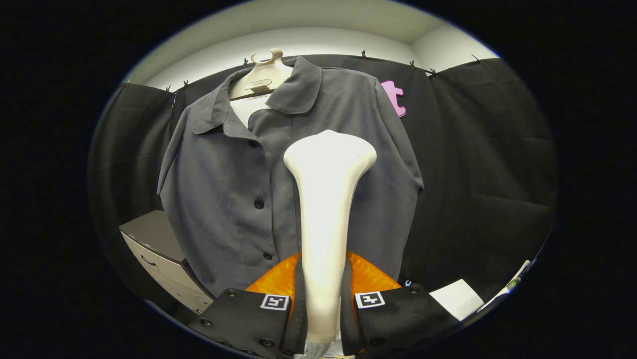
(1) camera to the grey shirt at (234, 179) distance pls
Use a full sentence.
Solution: Looking through the camera, the grey shirt at (234, 179) is about 0.22 m away.
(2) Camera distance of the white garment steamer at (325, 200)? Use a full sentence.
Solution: From where the picture was taken, the white garment steamer at (325, 200) is about 0.12 m away.
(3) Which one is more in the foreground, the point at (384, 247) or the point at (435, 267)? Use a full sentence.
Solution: For the point at (384, 247) versus the point at (435, 267), closer to the camera is the point at (384, 247).
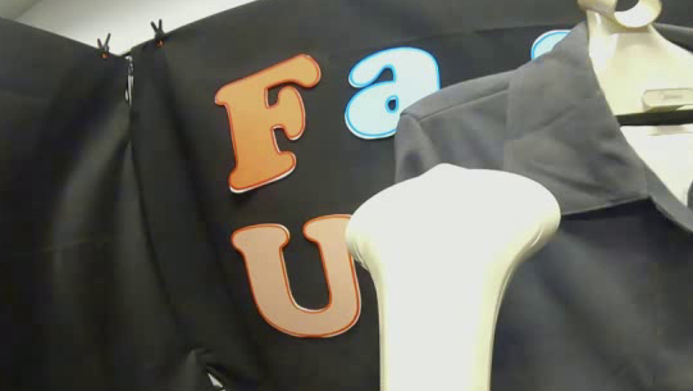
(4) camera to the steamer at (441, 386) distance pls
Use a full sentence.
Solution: Looking through the camera, the steamer at (441, 386) is about 0.10 m away.
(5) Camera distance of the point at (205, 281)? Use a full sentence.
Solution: From where the picture was taken, the point at (205, 281) is about 1.13 m away.
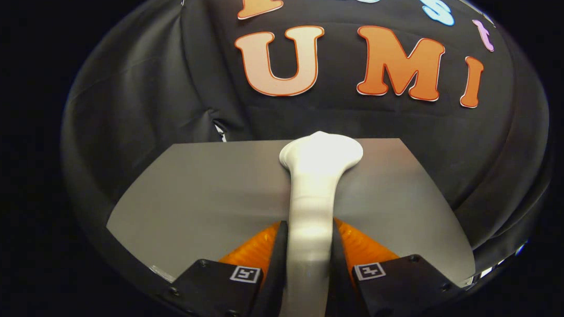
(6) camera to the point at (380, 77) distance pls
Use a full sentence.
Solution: Looking through the camera, the point at (380, 77) is about 0.51 m away.
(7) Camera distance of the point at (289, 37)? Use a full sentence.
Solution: From where the picture was taken, the point at (289, 37) is about 0.48 m away.
